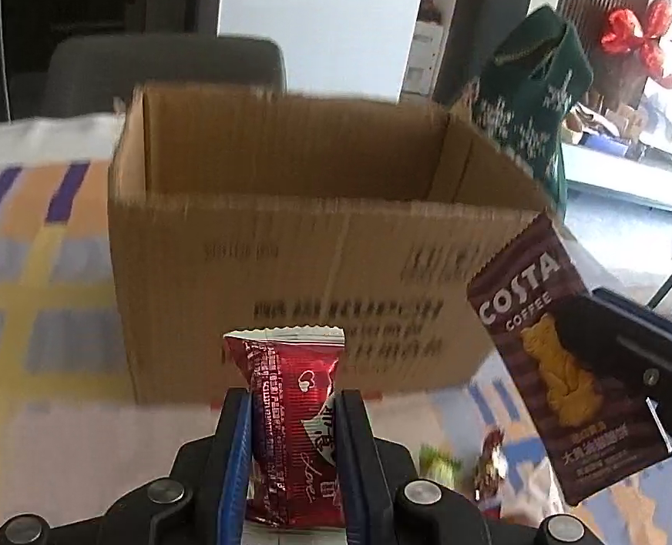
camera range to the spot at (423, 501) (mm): 79
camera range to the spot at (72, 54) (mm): 572
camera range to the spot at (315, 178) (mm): 351
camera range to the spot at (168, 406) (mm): 271
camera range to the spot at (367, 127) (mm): 333
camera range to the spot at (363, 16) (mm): 1295
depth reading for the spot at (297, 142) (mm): 328
